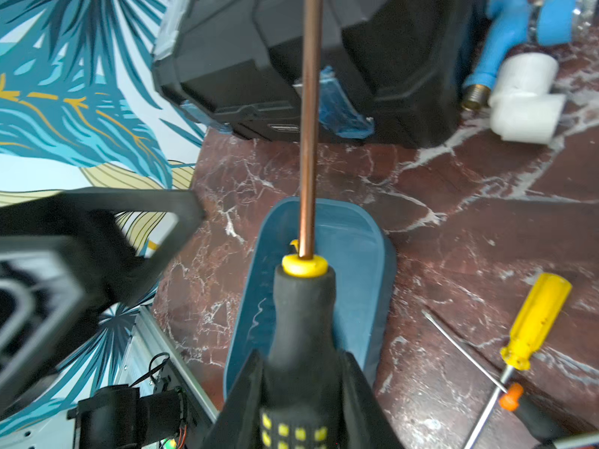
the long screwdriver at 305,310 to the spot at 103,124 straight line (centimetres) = 66.6
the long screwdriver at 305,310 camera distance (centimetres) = 7.2
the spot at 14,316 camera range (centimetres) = 6.5
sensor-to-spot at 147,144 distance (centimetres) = 60.7
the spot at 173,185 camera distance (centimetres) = 66.3
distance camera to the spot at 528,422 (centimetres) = 16.7
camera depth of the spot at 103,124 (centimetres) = 54.2
